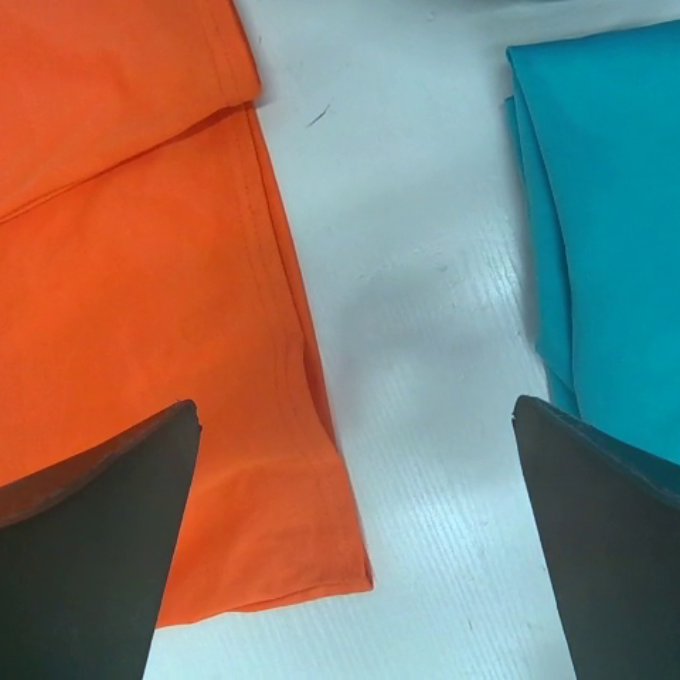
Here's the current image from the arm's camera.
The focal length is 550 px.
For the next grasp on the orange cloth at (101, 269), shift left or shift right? left
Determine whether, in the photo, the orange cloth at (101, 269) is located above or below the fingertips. above
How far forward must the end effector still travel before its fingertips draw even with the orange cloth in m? 0.121 metres
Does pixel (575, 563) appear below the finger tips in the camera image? yes
